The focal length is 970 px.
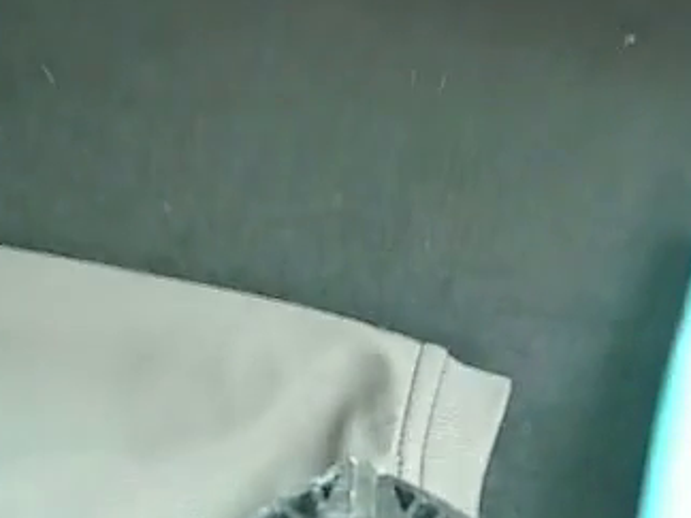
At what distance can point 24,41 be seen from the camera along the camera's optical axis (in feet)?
0.96

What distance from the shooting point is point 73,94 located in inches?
11.43

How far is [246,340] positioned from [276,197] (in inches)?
1.68

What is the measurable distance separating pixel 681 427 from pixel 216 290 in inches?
5.25

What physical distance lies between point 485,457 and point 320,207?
0.09m

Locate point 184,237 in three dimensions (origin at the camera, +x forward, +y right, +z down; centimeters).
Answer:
(28.3, -4.6, -0.6)

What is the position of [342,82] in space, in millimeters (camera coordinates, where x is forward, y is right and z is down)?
(292, -1, -52)

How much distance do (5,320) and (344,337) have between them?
0.10 meters

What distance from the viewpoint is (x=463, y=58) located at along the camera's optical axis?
29.4cm

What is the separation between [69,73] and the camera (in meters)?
0.29

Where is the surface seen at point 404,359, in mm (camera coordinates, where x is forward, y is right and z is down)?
(276, 17, 29)

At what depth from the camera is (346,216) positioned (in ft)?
0.93

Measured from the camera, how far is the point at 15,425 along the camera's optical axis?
27.2 centimetres

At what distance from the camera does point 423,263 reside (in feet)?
0.93

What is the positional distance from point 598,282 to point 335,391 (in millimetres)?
84

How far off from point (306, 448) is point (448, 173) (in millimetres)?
91

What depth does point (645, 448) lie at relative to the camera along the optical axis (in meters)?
0.27

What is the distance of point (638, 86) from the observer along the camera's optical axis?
0.965ft
